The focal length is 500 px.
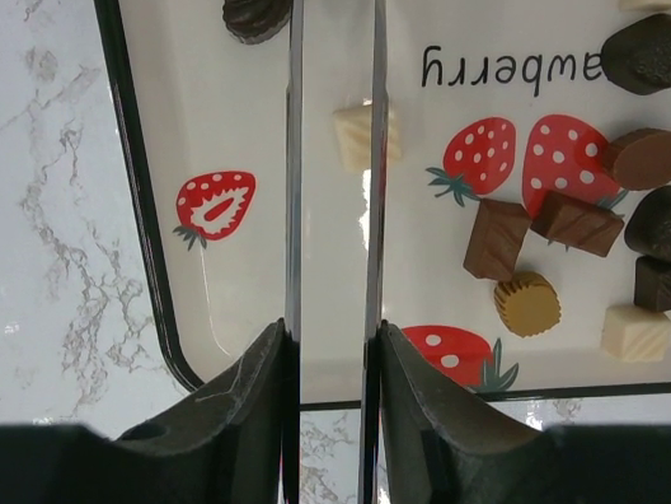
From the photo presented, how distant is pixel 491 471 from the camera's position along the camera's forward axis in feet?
0.147

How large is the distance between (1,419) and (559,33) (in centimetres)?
34.1

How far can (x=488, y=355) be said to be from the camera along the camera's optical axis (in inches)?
10.30

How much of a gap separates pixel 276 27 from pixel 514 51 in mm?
99

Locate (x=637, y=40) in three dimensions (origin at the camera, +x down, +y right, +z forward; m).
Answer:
(-0.085, 0.121, 0.199)

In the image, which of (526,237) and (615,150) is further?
(526,237)

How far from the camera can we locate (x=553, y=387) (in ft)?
0.863

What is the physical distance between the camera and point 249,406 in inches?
3.31

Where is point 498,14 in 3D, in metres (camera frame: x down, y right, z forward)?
(-0.096, 0.067, 0.203)

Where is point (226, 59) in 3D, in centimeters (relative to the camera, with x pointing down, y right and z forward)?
(-7.9, -4.5, 20.6)

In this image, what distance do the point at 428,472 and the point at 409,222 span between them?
179 millimetres

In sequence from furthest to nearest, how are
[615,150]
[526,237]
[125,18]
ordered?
[526,237], [615,150], [125,18]

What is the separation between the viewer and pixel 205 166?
222mm

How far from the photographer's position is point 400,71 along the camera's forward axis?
0.690 ft

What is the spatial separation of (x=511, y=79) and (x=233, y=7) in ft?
0.387

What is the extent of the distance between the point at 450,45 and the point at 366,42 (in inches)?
1.37

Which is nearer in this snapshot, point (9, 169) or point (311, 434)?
point (9, 169)

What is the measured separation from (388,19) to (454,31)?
28mm

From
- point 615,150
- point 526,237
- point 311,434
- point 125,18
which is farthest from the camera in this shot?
point 311,434

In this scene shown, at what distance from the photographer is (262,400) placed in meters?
0.090

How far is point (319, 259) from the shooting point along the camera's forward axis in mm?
240

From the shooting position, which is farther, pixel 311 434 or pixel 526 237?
pixel 311 434

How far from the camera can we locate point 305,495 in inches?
11.87
